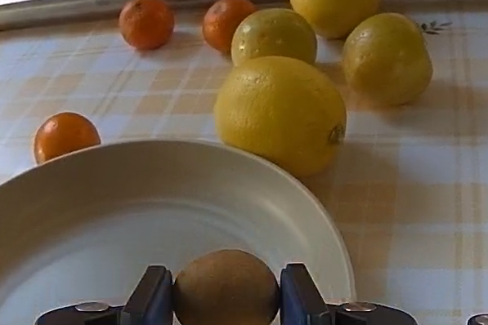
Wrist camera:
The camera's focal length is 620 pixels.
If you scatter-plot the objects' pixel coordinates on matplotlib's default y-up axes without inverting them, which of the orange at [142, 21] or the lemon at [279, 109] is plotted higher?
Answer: the lemon
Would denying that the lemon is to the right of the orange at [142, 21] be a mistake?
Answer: yes
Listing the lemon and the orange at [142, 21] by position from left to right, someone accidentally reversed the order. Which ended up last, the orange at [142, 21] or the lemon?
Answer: the orange
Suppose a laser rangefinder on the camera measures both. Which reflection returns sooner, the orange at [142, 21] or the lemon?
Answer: the lemon
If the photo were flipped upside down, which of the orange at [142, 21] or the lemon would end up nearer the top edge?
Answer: the lemon
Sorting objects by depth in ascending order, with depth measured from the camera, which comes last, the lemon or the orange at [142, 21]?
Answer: the orange
